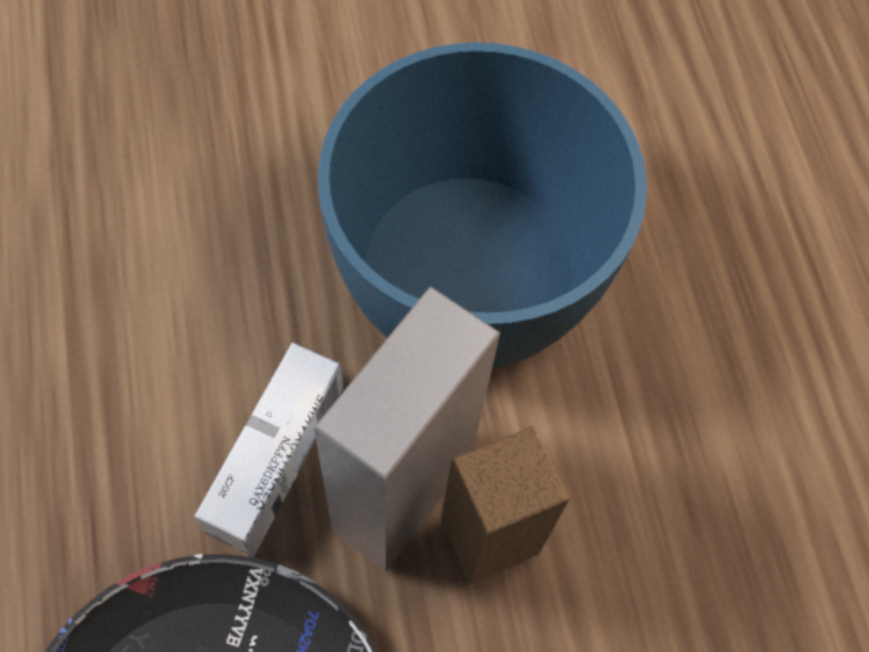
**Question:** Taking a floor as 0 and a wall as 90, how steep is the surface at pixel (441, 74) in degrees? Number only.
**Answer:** 87

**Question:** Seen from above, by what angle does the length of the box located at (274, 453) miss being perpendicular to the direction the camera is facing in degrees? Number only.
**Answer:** 65

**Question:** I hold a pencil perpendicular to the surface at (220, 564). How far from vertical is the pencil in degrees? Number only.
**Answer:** 40

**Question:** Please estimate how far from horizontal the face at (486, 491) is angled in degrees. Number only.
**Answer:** 0

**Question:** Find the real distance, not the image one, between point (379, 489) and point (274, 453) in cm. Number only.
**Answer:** 10.7

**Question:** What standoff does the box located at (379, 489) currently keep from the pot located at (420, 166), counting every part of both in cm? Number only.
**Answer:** 1.3

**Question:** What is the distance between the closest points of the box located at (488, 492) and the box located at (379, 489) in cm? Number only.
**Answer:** 0.5

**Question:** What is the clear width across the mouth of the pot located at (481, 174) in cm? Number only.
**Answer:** 12.2

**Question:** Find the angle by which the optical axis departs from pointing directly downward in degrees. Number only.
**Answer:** 25

